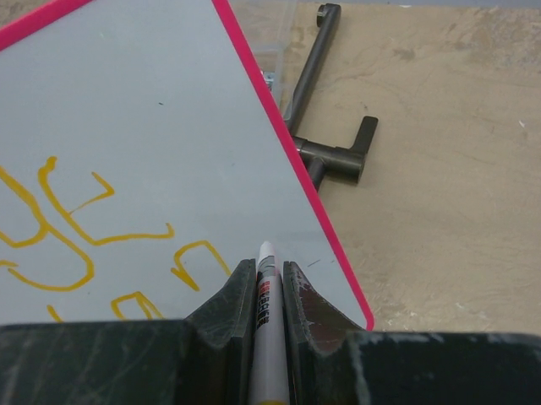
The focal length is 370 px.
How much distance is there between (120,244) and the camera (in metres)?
0.190

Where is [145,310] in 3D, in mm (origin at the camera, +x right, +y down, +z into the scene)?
(-72, 63, 213)

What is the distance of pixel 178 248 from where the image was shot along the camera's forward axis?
202 millimetres

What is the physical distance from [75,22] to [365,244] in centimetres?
26.9

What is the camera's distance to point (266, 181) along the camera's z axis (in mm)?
199

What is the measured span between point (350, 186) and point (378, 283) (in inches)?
3.68

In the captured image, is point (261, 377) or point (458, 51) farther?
point (458, 51)

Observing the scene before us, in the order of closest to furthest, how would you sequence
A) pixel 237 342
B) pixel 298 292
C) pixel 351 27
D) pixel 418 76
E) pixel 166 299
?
pixel 237 342
pixel 298 292
pixel 166 299
pixel 418 76
pixel 351 27

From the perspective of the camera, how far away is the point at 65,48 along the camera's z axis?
14.7 cm

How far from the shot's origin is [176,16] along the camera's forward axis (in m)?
0.154

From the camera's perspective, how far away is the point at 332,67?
0.404 m

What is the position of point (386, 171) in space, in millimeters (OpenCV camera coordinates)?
(112, -29, 351)

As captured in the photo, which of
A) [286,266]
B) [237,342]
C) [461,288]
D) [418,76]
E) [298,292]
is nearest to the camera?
[237,342]

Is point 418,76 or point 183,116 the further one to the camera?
point 418,76

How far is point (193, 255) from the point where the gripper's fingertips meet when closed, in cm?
7.3

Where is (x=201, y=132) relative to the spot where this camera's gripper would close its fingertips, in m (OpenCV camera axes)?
(-0.034, -0.062, 0.029)

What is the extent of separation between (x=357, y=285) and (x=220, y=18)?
0.614 feet

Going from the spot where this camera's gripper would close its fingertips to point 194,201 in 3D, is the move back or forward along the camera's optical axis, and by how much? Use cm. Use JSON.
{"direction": "forward", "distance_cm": 4.5}

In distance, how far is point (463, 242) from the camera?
31.5 cm

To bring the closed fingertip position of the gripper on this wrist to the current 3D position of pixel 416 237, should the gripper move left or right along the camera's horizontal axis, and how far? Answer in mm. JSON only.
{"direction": "right", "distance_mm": 130}

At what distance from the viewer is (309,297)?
0.102m

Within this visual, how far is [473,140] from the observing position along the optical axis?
0.346 meters

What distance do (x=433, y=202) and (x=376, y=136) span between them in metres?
0.085

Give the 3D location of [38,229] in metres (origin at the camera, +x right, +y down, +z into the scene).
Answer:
(-0.110, 0.013, 0.174)

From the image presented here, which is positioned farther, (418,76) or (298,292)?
(418,76)

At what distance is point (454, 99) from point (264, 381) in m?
0.369

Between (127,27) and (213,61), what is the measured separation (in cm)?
3.7
